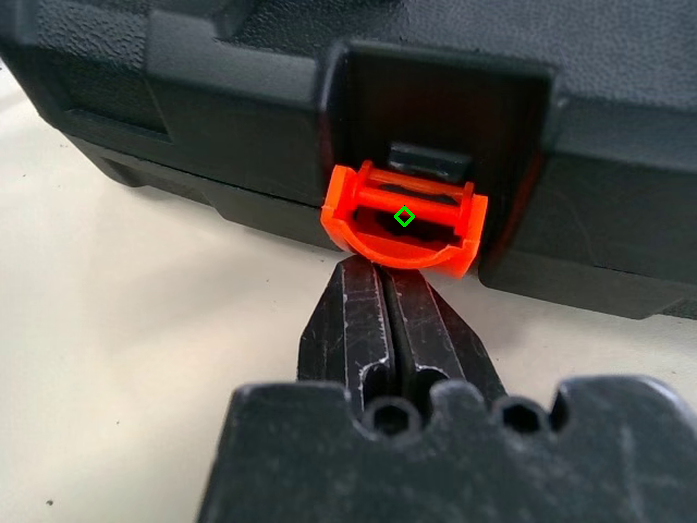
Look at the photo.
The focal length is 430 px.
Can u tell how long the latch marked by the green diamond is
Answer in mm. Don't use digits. Twenty-seven millimetres.
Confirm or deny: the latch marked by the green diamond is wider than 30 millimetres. No.
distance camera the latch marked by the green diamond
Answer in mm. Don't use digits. Eighty-one millimetres.
